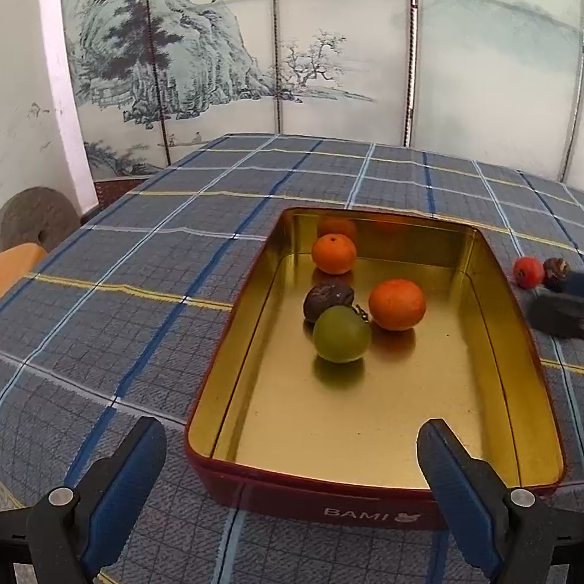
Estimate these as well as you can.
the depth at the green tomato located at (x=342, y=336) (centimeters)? 21.9
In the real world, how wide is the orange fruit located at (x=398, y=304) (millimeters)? 40
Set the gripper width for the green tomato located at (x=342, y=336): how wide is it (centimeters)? 3.6
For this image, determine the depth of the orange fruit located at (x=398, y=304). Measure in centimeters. 23.8
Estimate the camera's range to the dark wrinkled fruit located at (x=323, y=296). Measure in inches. 9.9
